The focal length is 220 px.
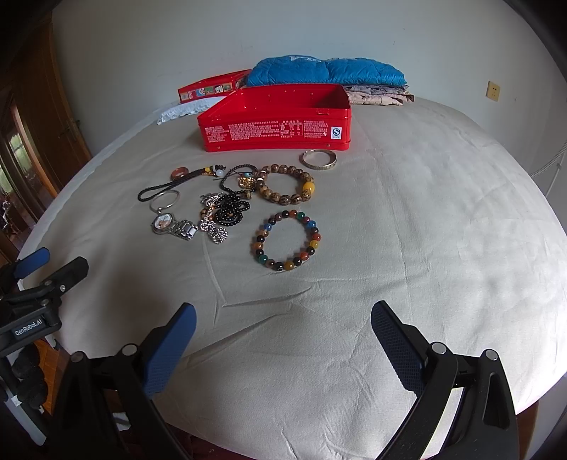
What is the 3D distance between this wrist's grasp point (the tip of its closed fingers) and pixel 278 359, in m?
0.047

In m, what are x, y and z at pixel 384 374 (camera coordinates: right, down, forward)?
(0.070, 0.093, 0.119)

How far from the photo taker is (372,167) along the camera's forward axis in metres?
0.271

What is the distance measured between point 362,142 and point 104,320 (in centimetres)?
43.5

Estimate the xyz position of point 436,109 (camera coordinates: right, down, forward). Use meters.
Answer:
(0.529, -0.456, 0.511)

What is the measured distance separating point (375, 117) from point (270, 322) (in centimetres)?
48.4

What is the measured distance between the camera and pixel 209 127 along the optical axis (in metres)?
0.308

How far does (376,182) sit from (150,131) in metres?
0.670

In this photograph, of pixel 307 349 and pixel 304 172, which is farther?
pixel 304 172

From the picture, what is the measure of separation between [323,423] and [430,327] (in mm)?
108

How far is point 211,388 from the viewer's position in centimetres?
12.3

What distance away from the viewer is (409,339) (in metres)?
0.070

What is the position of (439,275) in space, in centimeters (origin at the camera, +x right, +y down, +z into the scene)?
(14.5, 3.1, 16.2)

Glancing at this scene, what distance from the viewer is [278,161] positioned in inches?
11.56

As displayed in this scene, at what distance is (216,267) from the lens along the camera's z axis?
19.0cm

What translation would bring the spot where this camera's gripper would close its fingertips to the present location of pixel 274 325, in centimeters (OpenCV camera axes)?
(-0.8, 2.6, 2.3)

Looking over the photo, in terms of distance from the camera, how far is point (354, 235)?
0.200 m

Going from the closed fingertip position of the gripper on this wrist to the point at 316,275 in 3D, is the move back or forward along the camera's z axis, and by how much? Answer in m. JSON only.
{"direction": "forward", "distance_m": 0.047}

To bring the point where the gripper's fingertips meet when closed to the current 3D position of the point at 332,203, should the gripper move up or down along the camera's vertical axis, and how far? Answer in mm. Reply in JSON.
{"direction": "up", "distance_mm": 77}

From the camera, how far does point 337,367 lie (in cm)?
12.8

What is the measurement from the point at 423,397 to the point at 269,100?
57.2 centimetres

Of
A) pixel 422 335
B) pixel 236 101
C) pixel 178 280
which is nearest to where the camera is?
pixel 422 335

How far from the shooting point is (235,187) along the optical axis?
0.869 ft

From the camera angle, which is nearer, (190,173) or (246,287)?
(246,287)

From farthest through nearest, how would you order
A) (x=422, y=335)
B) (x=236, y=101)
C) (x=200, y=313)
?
(x=236, y=101)
(x=200, y=313)
(x=422, y=335)

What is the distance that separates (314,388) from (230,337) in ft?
0.234

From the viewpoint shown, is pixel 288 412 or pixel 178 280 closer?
pixel 288 412
